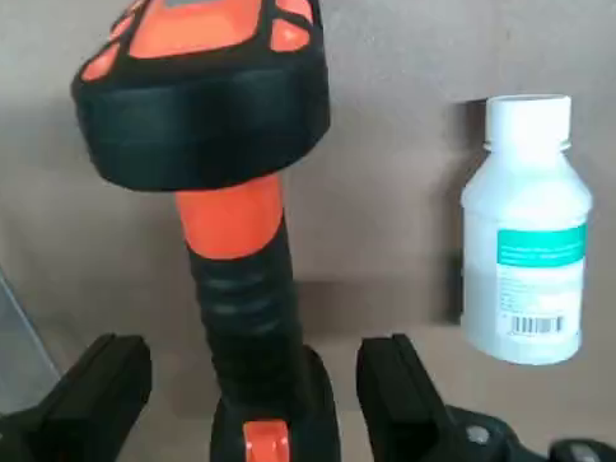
The estimate for the length of the white bottle is 0.100 m.
Straight-line distance, the white bottle at x=526, y=264 to the barcode scanner at x=241, y=213: 0.110 m.
